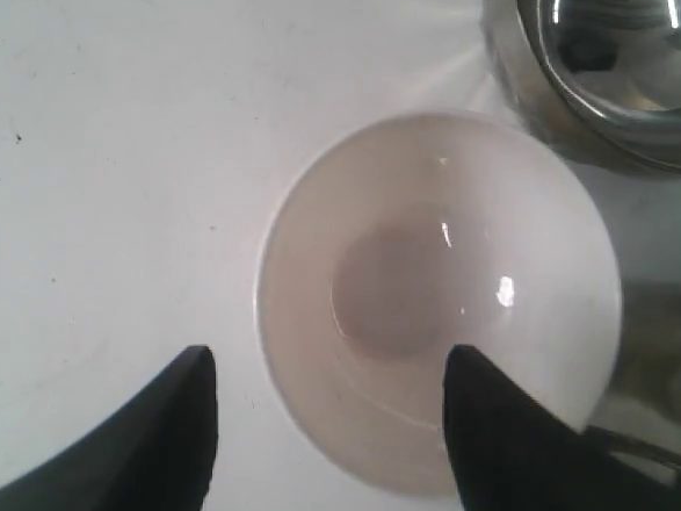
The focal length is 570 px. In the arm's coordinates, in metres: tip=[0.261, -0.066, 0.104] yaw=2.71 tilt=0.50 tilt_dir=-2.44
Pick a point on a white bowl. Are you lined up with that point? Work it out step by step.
White bowl: pixel (440, 231)
Where the gripper would land: (275, 346)
Offset right in the picture ≈ 0.064 m
Offset up in the picture ≈ 0.042 m
Picture right, in the arm's axes = (cos(yaw), sin(yaw)) = (cos(2.71), sin(2.71)) = (-0.908, 0.418)
Picture up, in the arm's axes = (-sin(yaw), cos(yaw)) = (-0.418, -0.908)
Move = offset right × picture right + offset up × picture up = 0.064 × (-0.908, 0.418) + 0.042 × (-0.418, -0.908) = (-0.076, -0.011) m
Goal = tip + move = (0.261, -0.066) + (-0.076, -0.011) = (0.185, -0.077) m
Length of the move = √((-0.076)² + (-0.011)²) = 0.077 m
Lined up (within 0.02 m)? 0.077 ≥ 0.02, so no
